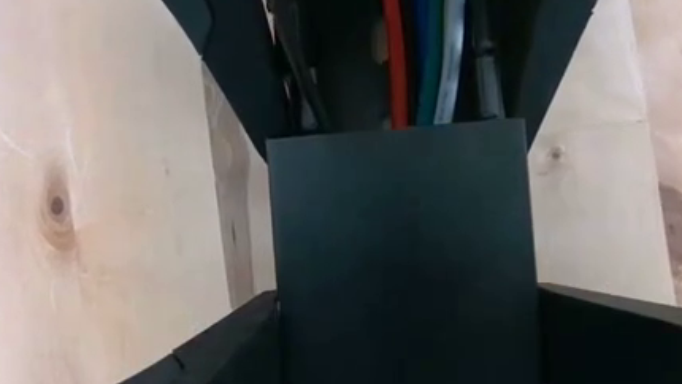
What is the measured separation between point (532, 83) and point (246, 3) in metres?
0.056

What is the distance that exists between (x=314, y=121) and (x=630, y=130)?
0.332ft

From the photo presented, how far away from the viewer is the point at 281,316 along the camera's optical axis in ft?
0.315

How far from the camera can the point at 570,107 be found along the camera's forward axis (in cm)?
15.3

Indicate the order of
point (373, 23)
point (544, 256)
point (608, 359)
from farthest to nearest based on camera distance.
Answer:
point (544, 256) > point (373, 23) > point (608, 359)

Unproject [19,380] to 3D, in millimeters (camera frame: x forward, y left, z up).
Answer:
(159, 98, -58)

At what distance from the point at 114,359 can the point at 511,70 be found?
13.8 centimetres

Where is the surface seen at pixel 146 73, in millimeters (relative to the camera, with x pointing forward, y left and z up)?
(164, 60, 36)

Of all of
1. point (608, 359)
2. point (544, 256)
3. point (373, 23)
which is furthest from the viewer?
point (544, 256)

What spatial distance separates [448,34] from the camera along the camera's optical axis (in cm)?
10.4

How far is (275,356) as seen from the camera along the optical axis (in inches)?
3.64

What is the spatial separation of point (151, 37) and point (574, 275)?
147mm

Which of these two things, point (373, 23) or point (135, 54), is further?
point (135, 54)

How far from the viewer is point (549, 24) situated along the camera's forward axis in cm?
9.4

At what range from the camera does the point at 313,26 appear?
0.370 feet

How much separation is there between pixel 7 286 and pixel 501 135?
0.154 meters

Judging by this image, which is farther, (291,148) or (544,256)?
(544,256)

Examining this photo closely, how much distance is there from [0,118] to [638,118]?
195 mm

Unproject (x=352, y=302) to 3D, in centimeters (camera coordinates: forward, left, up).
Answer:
(9.5, -0.2, -2.1)

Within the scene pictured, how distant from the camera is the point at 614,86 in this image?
0.152 m

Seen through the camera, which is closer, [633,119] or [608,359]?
[608,359]

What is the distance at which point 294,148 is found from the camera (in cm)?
9.8

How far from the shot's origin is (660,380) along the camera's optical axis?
0.069 m
